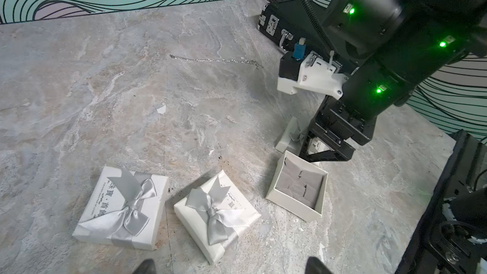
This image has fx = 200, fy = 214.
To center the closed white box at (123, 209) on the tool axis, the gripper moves 11.0 cm to the left and 5.8 cm down.
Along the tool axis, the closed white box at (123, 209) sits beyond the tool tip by 9.8 cm.
